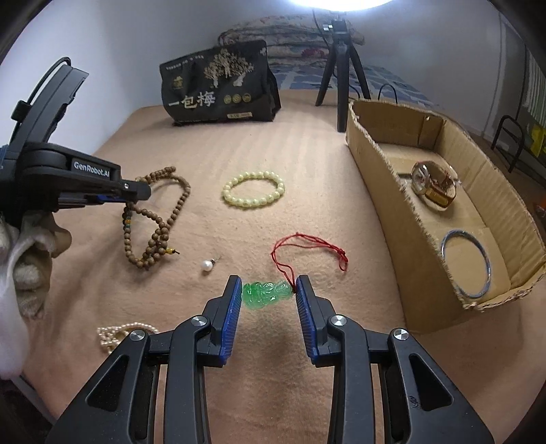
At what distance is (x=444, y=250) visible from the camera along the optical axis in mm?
136

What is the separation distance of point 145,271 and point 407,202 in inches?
8.39

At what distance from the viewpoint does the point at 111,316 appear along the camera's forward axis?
139 mm

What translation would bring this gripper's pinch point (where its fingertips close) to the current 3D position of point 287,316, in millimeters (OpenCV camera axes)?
(12, 24, 5)

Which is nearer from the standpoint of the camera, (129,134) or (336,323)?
(336,323)

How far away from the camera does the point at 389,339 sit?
0.064 meters

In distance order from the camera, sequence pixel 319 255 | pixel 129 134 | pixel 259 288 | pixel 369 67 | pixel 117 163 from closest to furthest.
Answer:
pixel 259 288
pixel 319 255
pixel 117 163
pixel 129 134
pixel 369 67

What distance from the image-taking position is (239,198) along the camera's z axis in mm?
203

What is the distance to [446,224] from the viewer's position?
0.156 metres

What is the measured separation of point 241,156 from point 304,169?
3.37 inches

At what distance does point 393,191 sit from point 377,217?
0.056m

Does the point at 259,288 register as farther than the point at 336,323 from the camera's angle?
Yes

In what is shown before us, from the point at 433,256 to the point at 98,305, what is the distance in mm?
269

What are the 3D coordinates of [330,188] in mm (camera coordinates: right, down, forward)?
(63, -39, 206)

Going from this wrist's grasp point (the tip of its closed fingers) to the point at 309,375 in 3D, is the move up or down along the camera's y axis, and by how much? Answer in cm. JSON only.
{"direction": "down", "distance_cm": 5.7}

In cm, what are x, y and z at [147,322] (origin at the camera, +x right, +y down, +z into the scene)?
(-9.8, 7.7, 13.6)

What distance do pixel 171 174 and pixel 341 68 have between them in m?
0.305

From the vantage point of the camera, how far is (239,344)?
0.124m

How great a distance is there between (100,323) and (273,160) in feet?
0.868

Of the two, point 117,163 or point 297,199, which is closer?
point 297,199

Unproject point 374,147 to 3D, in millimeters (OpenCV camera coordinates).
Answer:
(84, -63, 143)

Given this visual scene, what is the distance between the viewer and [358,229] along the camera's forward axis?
171 mm

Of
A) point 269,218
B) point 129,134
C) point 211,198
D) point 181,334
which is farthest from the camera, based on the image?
point 129,134

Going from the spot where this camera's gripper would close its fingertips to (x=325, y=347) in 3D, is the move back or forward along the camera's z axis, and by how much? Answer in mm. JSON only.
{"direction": "back", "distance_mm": 62}

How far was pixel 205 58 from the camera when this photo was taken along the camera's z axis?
0.895 ft

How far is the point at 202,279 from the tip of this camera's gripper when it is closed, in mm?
61

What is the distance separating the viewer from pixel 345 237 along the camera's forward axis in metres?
0.168
